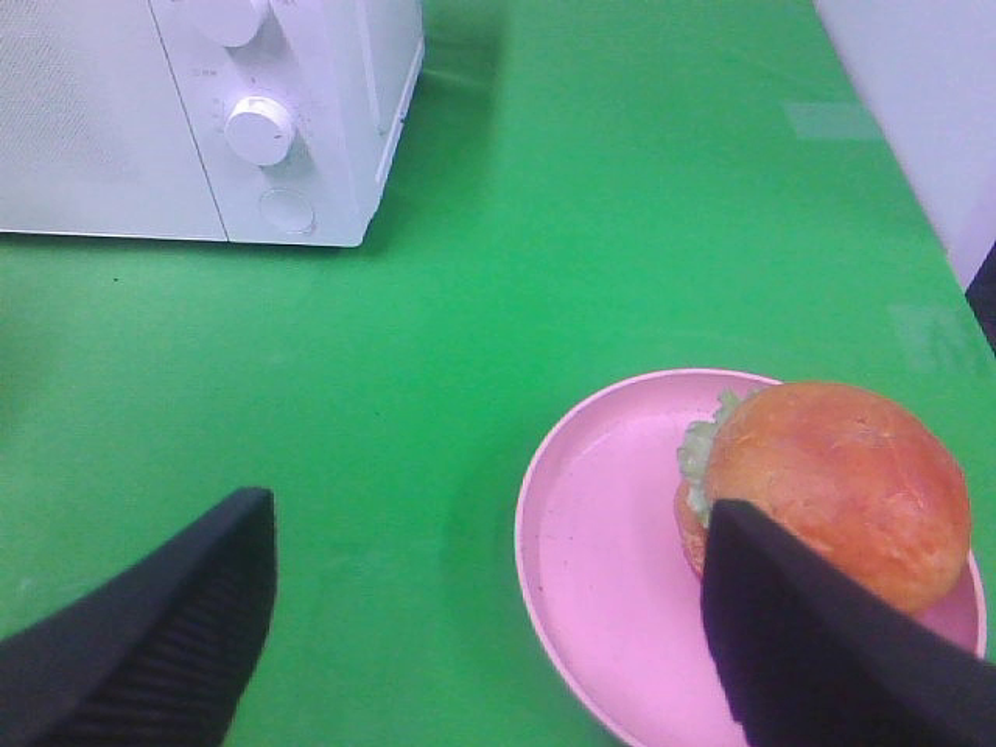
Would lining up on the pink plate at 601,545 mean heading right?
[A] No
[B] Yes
B
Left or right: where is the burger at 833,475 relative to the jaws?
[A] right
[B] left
A
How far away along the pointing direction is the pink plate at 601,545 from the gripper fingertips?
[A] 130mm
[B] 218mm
B
